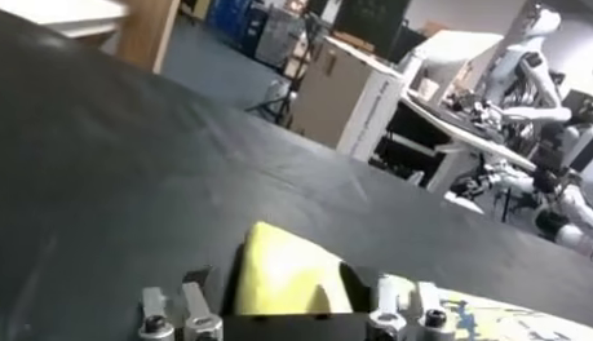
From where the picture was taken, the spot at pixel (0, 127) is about 288 millimetres away.
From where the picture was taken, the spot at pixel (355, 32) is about 2179 millimetres away.
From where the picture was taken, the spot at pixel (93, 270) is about 213 millimetres away.
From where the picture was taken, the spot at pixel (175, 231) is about 272 millimetres away.
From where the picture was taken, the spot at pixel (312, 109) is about 1579 millimetres away.
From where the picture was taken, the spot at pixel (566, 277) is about 551 millimetres away.
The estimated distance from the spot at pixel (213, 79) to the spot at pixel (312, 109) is 2708 millimetres.
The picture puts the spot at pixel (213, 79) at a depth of 4064 millimetres.
